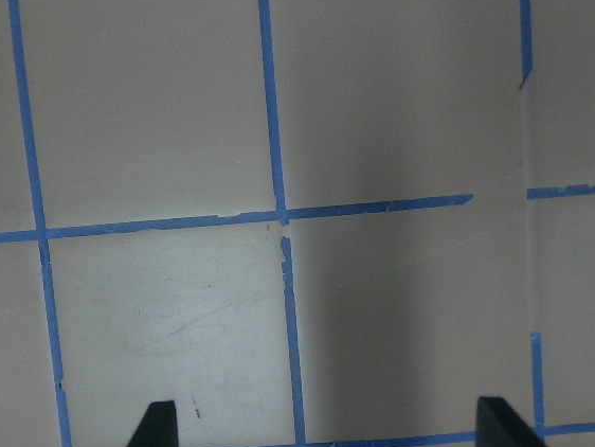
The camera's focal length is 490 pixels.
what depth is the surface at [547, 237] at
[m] ~0.480 meters
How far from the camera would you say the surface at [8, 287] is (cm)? ~48.2 centimeters
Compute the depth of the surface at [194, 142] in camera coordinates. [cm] ~47.2 centimeters
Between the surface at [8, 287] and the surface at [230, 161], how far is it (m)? ~0.256 meters
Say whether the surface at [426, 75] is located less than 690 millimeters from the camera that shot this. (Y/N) Y
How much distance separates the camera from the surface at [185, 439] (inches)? ~19.5 inches
